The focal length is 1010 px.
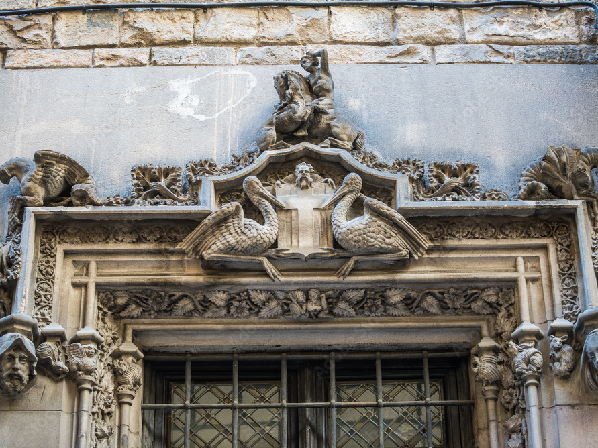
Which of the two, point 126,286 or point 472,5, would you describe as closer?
point 126,286

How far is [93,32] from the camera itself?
6.70 meters

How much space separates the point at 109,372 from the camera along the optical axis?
563 centimetres

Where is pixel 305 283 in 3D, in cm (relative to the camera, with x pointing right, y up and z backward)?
(4, -34, -571)

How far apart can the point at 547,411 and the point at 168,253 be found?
2255 mm

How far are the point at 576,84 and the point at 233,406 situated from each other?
2.96 meters

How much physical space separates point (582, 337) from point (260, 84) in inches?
100.0

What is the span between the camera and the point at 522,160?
20.0ft

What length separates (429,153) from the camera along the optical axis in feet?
20.1

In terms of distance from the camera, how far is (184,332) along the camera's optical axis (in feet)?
19.3

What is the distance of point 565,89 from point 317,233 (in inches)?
76.3

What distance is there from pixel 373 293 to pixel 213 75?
1.82 meters

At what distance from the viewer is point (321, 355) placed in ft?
19.4

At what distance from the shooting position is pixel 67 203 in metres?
5.83

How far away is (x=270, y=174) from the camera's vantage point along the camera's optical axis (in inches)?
237

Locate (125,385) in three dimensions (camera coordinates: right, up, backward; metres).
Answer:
(-0.97, -0.91, -5.65)

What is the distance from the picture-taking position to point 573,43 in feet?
21.7

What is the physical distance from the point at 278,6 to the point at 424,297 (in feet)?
7.51

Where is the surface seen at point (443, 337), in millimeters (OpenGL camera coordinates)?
(844, -662, -5878)
